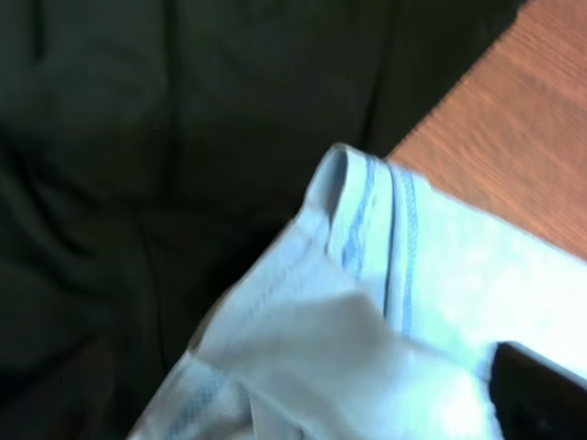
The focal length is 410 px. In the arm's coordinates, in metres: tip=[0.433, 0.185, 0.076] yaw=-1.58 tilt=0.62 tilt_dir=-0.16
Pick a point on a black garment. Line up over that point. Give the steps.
Black garment: at (126, 112)
Going straight down, the gripper lands at: (282, 326)
Offset right in the image ~ -0.064 m
Offset up in the image ~ 0.082 m
Image right, in the arm's axes = (cos(yaw), sin(yaw)) = (cos(-1.58), sin(-1.58)) = (-0.009, -1.000)
Image up, in the arm's axes = (-sin(yaw), cos(yaw)) = (1.000, -0.009)
Move = offset right * image right + offset up * image up = -0.064 * (-0.009, -1.000) + 0.082 * (1.000, -0.009) = (0.083, 0.063) m
New position = tip + move = (0.433, 0.185) + (0.083, 0.063) = (0.516, 0.248) m
Length of the move = sqrt(0.083**2 + 0.063**2) = 0.104 m
Lined up to begin with (within 0.02 m)? 0.104 >= 0.02, so no
